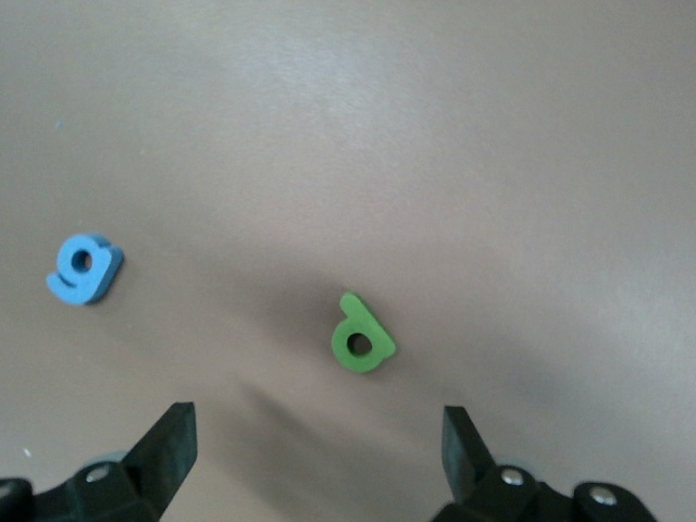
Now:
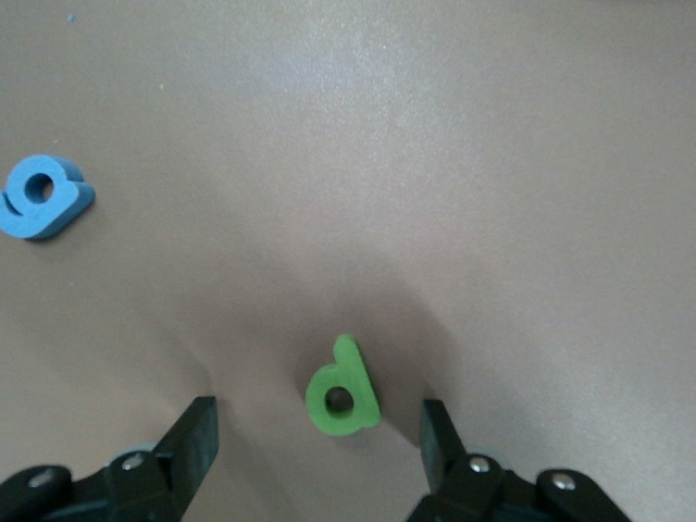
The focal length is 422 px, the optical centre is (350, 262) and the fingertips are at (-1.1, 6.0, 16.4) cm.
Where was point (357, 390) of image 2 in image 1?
[370, 331]
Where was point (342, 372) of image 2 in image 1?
[353, 321]
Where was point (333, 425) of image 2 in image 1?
[360, 364]
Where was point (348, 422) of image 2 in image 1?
[371, 357]
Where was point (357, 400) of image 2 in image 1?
[372, 339]
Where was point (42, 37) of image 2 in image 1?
[43, 147]
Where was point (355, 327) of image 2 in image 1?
[353, 284]
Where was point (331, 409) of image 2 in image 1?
[354, 352]
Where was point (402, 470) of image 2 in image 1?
[429, 384]
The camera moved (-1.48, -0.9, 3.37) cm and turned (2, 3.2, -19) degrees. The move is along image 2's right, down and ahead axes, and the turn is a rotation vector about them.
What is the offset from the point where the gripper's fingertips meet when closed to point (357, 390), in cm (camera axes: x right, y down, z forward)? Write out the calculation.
Same point in image 1: (370, 331)
Lens distortion: small
With the camera's turn undone = (370, 331) rotated by (-2, -3.2, 19) degrees = (321, 345)
Parallax in y = 345 - 390 = -45 px
Pixels from centre = 345 - 262 = 83 px
Depth = (focal length · move down - pixels from centre · move ahead) / parallax = (422 · (-0.9) - 83 · 3.37) / (-45) = (-379.8 - 279.71) / (-45) = -659.51 / (-45) = 14.7 cm
Right of the camera = (x - centre x) · depth / focal length = (357 - 350) · 14.7 / 422 = 0.2 cm
Down from the camera = (y - centre y) · depth / focal length = (390 - 262) · 14.7 / 422 = 4.5 cm
From the fingertips = (right, down, depth) - fingertips = (0.2, 4.5, 14.7) - (-1.1, 6.0, 16.4) = (1.3, -1.5, -1.7) cm
Between the fingers? maybe
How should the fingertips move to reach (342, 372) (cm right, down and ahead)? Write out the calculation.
Same point in image 1: (353, 321)
Lens distortion: small
With the camera's turn undone = (353, 321) rotated by (-2, -3.2, 19) degrees = (308, 330)
Parallax in y = 330 - 372 = -42 px
Pixels from centre = 330 - 262 = 68 px
Depth = (focal length · move down - pixels from centre · move ahead) / parallax = (422 · (-0.9) - 68 · 3.37) / (-42) = (-379.8 - 229.16) / (-42) = -608.96 / (-42) = 14.5 cm
Right of the camera = (x - centre x) · depth / focal length = (342 - 350) · 14.5 / 422 = -0.3 cm
Down from the camera = (y - centre y) · depth / focal length = (372 - 262) · 14.5 / 422 = 3.8 cm
From the fingertips = (right, down, depth) - fingertips = (-0.3, 3.8, 14.5) - (-1.1, 6.0, 16.4) = (0.8, -2.2, -1.9) cm
Between the fingers? no
